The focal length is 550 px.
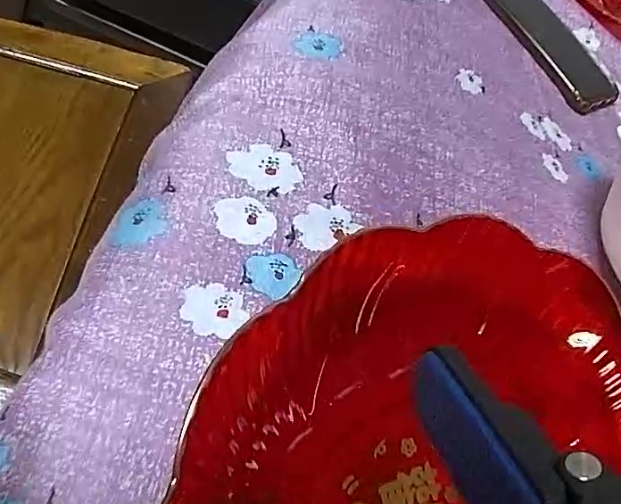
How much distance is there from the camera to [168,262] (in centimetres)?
16.6

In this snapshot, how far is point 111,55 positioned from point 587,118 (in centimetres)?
48.1

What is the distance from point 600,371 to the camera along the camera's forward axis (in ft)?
0.57

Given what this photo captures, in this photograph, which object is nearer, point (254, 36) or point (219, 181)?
point (219, 181)

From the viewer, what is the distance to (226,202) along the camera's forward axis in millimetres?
183

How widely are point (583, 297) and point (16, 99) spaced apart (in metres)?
0.52

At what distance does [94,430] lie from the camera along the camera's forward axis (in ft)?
0.44

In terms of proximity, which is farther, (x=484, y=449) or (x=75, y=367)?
(x=75, y=367)

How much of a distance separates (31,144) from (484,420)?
49.2cm

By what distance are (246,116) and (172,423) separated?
0.12m

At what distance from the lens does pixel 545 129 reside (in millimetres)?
299

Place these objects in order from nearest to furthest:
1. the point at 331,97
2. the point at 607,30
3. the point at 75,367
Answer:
the point at 75,367 → the point at 331,97 → the point at 607,30

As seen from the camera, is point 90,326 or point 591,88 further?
point 591,88

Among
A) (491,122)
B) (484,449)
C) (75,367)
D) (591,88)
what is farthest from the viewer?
(591,88)

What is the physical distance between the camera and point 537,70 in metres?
0.34

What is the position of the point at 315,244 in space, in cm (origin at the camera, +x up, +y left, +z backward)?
(0.2, -0.2, -18.7)

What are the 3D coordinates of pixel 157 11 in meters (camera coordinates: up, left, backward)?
(0.436, 0.266, -0.894)

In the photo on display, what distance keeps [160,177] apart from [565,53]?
1.049 ft

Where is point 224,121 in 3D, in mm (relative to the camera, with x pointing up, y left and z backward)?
(50, 32, -203)

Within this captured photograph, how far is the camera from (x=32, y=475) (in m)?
0.12

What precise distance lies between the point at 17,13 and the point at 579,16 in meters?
1.12

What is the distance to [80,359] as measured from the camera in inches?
5.69

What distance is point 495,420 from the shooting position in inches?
3.67
